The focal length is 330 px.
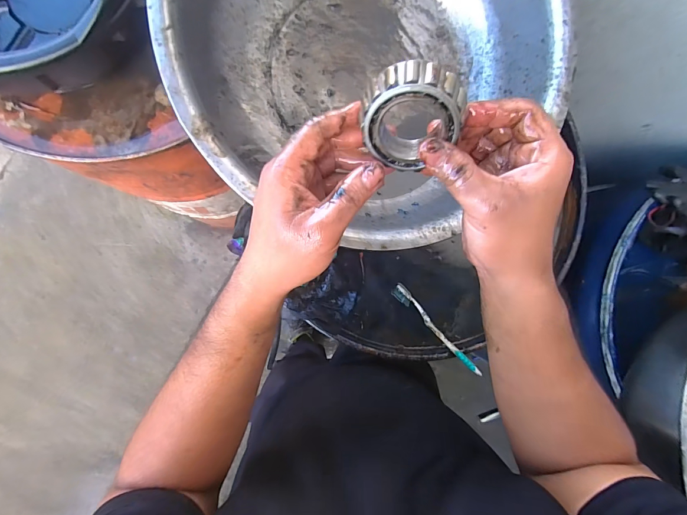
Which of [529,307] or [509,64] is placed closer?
[529,307]

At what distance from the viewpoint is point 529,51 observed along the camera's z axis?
47.2 centimetres

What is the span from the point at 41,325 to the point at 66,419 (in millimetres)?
376

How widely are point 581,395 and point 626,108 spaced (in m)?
0.675

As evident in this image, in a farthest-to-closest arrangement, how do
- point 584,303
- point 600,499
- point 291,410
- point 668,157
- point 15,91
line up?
point 668,157, point 584,303, point 15,91, point 291,410, point 600,499

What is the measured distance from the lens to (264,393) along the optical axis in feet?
2.137

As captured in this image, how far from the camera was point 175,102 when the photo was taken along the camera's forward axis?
0.356 metres

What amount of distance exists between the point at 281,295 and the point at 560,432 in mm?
264

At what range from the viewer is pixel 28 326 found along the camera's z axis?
128.7 cm

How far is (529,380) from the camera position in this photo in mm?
283

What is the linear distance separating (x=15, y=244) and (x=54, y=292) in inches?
9.97

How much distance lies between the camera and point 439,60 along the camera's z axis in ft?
1.809

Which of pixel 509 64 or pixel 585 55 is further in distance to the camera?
pixel 585 55

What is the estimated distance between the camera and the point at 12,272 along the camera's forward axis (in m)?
1.279

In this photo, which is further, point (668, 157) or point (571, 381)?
point (668, 157)

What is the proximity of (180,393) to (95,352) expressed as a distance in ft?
4.479

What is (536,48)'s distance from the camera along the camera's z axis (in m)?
0.462

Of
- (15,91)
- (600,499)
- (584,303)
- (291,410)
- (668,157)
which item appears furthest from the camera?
(668,157)

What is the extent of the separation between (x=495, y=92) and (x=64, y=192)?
1578mm

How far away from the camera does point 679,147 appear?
0.683 m

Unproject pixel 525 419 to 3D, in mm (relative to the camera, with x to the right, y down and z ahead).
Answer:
(165, 146, 301)

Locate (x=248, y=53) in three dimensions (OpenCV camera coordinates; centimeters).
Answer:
(-14.2, -30.4, 49.7)

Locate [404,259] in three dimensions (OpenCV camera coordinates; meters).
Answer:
(0.099, 0.003, 0.541)
